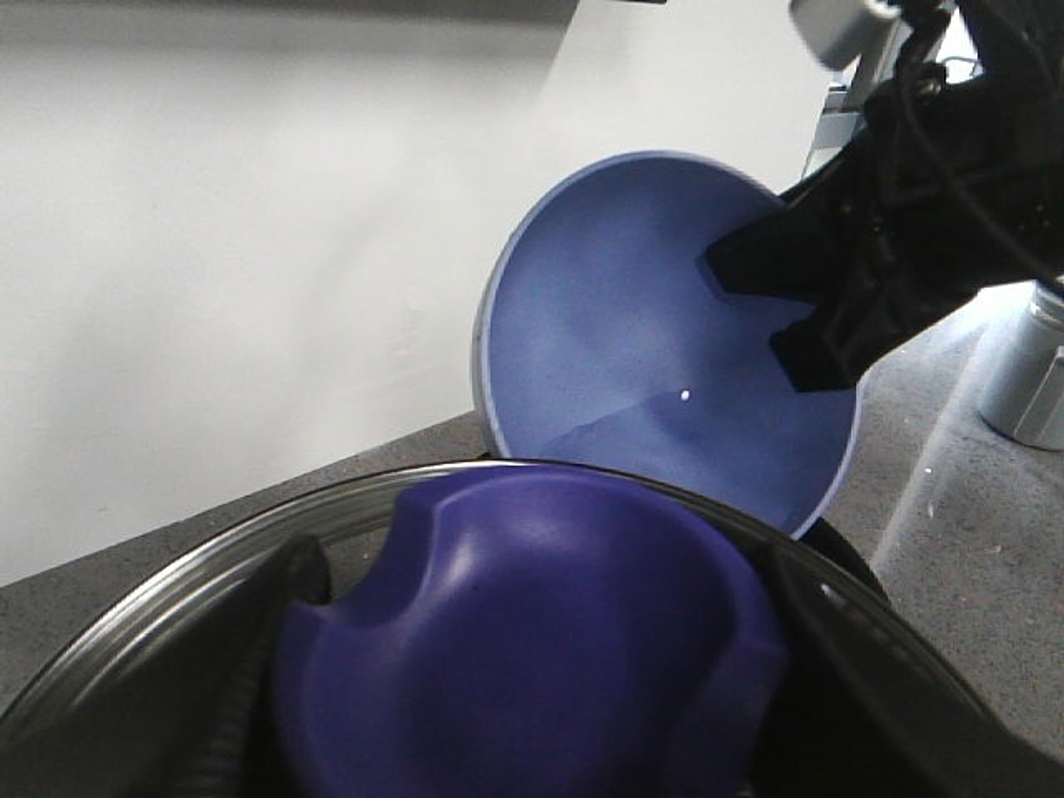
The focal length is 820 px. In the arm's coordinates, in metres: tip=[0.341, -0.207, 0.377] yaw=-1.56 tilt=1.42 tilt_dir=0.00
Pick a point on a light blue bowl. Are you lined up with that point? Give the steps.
Light blue bowl: pixel (619, 361)
Going straight down, the gripper lands at: (530, 598)
Error right in the picture ~ 0.045 m
Error up in the picture ~ 0.198 m
Picture right, in the arm's axes = (cos(yaw), sin(yaw)) = (cos(-1.56), sin(-1.56)) = (0.011, -1.000)
Picture up, in the arm's axes = (-sin(yaw), cos(yaw)) = (1.000, 0.011)
Move = error right * picture right + error up * picture up = 0.045 * (0.011, -1.000) + 0.198 * (1.000, 0.011) = (0.198, -0.043) m
New position = tip + move = (0.341, -0.207) + (0.198, -0.043) = (0.539, -0.250) m
Distance to move = sqrt(0.198**2 + (-0.043)**2) = 0.203 m
Lined up (within 0.02 m)? 0.203 >= 0.02, so no
